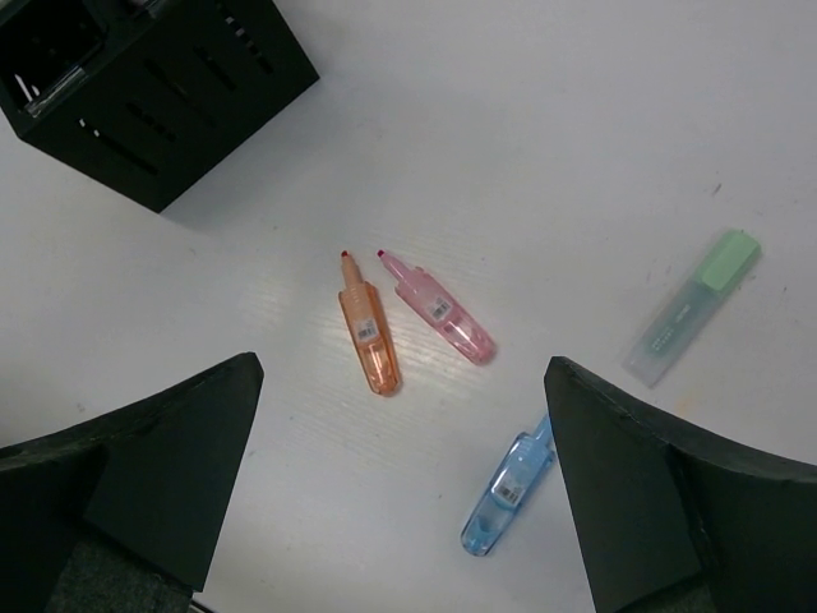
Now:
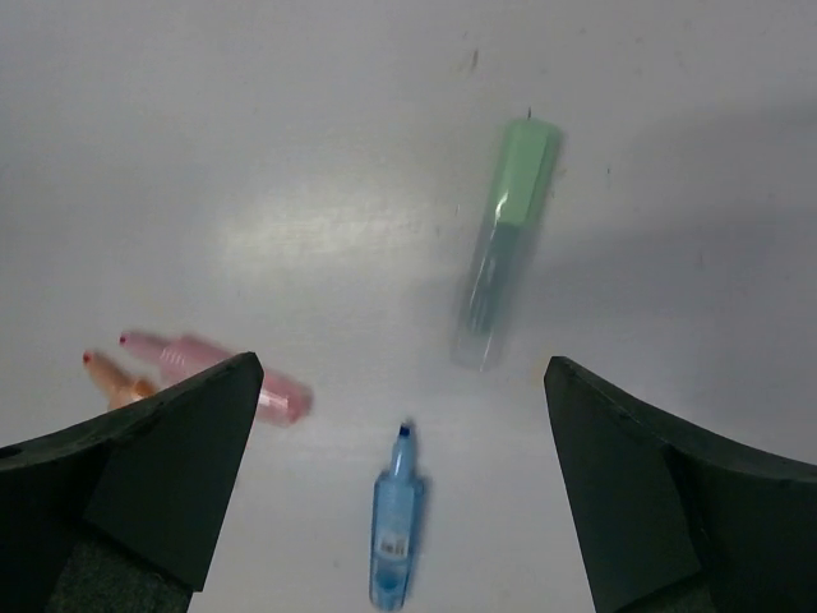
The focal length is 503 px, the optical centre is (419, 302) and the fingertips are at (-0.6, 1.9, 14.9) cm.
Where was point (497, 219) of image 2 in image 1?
[701, 280]
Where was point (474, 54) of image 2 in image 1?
[717, 186]
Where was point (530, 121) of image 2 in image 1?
[743, 234]
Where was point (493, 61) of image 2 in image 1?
[730, 193]
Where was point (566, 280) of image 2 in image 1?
[730, 346]
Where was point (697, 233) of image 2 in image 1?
out of view
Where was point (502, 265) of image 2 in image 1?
[692, 313]
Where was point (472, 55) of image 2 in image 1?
[716, 186]
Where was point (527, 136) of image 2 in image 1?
[742, 240]
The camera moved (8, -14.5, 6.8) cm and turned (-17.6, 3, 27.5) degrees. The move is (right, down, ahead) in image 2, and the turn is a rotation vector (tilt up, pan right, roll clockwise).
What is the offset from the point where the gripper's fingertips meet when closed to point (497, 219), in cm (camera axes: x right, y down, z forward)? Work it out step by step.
Match in image 1: (701, 280)
Lens distortion: small
Without the rotation = (701, 280) rotated by (17.6, -3, -27.5) degrees = (612, -10)
Parallax in y = -10 - 219 = -229 px
Pixels from centre = -10 - 302 = -312 px
Depth = (focal length * move down - pixels from centre * move ahead) / parallax = (503 * (-14.5) - (-312) * 6.8) / (-229) = (-7293.5 - (-2121.6)) / (-229) = -5171.9 / (-229) = 22.6 cm
Right of the camera = (x - centre x) * depth / focal length = (497 - 419) * 22.6 / 503 = 3.5 cm
Down from the camera = (y - centre y) * depth / focal length = (219 - 302) * 22.6 / 503 = -3.7 cm
From the fingertips = (right, down, depth) - fingertips = (3.5, -3.7, 22.6) - (-0.6, 1.9, 14.9) = (4.1, -5.6, 7.7) cm
Between the fingers? no
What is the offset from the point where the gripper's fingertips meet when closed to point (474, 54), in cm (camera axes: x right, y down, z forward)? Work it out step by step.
Match in image 1: (717, 186)
Lens distortion: small
Without the rotation = (717, 186) rotated by (17.6, -3, -27.5) degrees = (593, -130)
Parallax in y = -130 - 54 = -184 px
Pixels from centre = -130 - 302 = -432 px
Depth = (focal length * move down - pixels from centre * move ahead) / parallax = (503 * (-14.5) - (-432) * 6.8) / (-184) = (-7293.5 - (-2937.6)) / (-184) = -4355.9 / (-184) = 23.7 cm
Right of the camera ~ 2.6 cm
Down from the camera ~ -11.8 cm
From the fingertips = (right, down, depth) - fingertips = (2.6, -11.8, 23.7) - (-0.6, 1.9, 14.9) = (3.2, -13.7, 8.8) cm
Between the fingers? no
